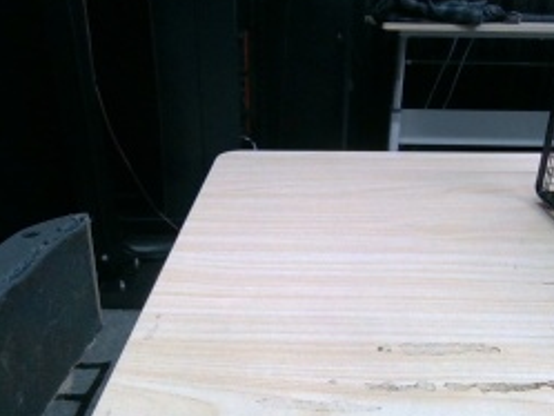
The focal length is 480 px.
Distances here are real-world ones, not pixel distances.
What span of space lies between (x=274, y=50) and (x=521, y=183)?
53.06 inches

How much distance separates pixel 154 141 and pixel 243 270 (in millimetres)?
1352

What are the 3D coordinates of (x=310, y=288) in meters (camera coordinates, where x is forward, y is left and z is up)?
(0.277, -0.019, -0.046)

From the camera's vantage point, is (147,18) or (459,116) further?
(459,116)

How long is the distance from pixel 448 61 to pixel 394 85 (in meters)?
0.28

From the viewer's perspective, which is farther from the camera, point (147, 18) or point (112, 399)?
point (147, 18)

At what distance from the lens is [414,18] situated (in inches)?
57.38

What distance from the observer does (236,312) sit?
25.5 centimetres

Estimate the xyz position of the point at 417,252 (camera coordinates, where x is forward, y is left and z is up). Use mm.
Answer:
(315, -92, -29)

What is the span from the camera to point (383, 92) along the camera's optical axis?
194.0cm

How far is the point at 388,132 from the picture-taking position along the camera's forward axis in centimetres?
201.0

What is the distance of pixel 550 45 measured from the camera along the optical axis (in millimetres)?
1890

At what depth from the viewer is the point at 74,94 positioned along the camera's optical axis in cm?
129.3

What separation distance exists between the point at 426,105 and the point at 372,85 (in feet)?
0.93

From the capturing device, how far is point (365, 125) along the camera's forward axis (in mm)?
1989

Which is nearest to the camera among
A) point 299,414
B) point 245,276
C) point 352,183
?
point 299,414

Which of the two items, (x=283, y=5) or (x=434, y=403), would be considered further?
(x=283, y=5)

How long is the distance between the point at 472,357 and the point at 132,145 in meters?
1.47

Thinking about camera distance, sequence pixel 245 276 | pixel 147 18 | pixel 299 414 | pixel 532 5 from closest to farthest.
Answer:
pixel 299 414, pixel 245 276, pixel 147 18, pixel 532 5

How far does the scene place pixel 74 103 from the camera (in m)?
1.30

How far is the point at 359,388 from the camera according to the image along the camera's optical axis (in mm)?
205

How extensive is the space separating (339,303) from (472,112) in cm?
190.6

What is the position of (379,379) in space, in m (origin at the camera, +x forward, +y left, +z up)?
(0.209, -0.044, -0.074)
